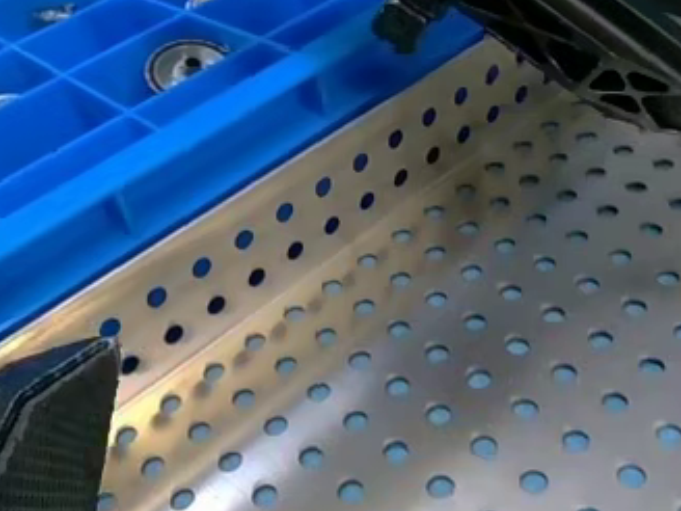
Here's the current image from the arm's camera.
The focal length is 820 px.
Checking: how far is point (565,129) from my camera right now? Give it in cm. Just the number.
28.9
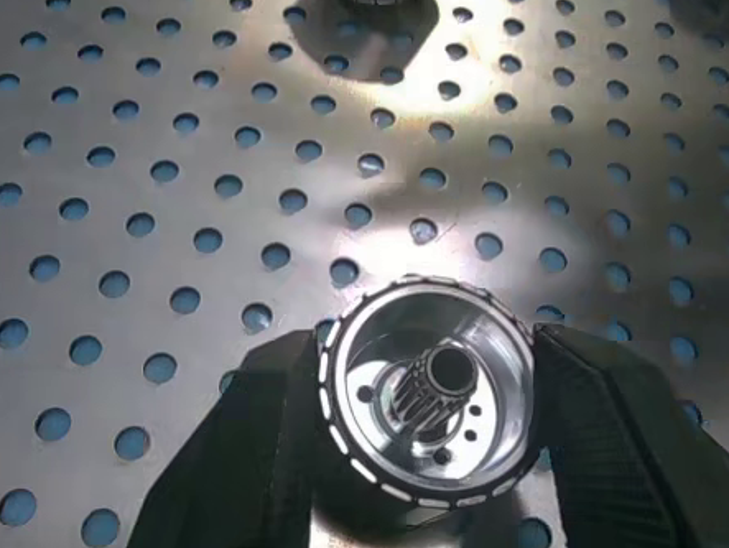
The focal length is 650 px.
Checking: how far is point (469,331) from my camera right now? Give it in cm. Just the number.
11.4
